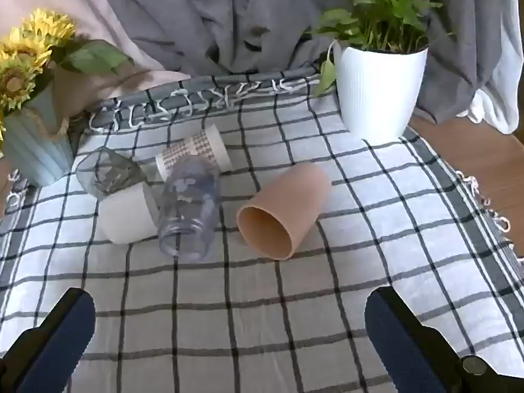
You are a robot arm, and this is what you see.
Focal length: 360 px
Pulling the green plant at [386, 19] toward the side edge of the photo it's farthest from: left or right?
left
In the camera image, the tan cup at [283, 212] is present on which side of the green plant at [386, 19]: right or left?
left
